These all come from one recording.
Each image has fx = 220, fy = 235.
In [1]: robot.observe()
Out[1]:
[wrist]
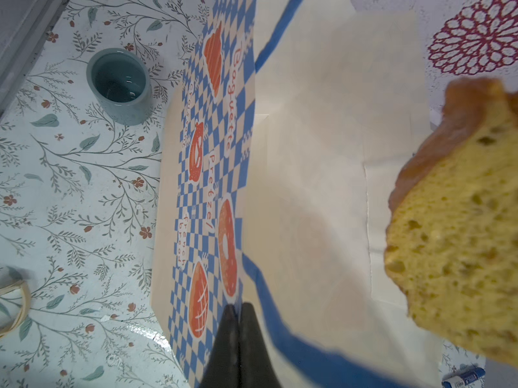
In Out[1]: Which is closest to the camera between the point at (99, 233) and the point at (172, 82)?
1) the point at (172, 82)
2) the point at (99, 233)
2
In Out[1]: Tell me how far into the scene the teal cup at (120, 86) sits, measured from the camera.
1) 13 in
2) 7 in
1
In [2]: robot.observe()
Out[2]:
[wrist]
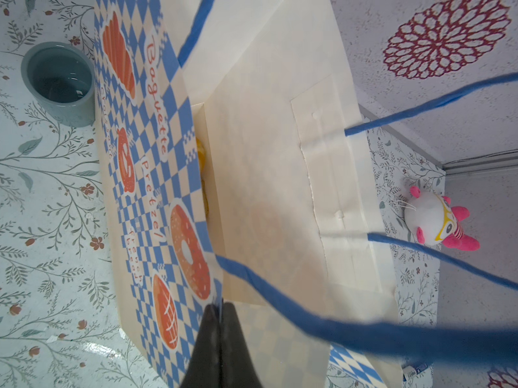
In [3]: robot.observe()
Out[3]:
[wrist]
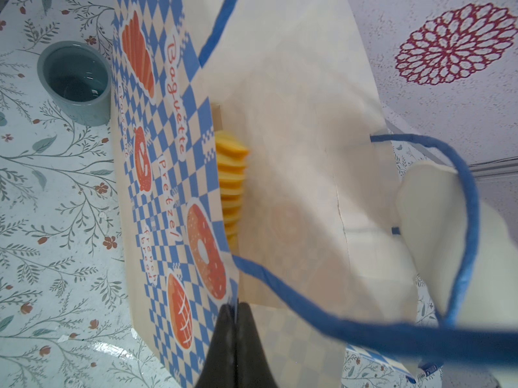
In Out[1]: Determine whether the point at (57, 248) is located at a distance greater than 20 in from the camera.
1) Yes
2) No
2
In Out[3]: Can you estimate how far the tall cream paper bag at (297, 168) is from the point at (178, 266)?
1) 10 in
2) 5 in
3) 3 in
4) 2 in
2
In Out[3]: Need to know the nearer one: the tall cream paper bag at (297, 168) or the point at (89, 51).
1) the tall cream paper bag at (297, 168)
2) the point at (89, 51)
1
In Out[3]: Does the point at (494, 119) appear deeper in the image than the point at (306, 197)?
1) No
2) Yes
2
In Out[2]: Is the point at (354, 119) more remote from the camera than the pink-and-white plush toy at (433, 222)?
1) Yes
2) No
2
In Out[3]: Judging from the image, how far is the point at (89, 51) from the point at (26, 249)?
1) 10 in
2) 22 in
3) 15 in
1
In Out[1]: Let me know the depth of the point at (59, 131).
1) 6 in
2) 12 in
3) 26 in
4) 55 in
2
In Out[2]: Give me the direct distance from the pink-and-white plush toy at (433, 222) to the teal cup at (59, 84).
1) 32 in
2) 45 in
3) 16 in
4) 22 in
1
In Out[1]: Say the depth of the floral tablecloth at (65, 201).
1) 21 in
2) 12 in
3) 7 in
2
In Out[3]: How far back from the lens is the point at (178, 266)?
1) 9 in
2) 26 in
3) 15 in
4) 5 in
4
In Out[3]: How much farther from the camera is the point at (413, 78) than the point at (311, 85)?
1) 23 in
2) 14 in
2
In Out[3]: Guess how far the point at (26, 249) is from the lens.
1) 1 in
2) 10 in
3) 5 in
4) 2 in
2
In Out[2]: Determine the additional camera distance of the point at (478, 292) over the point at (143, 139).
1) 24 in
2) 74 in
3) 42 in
1
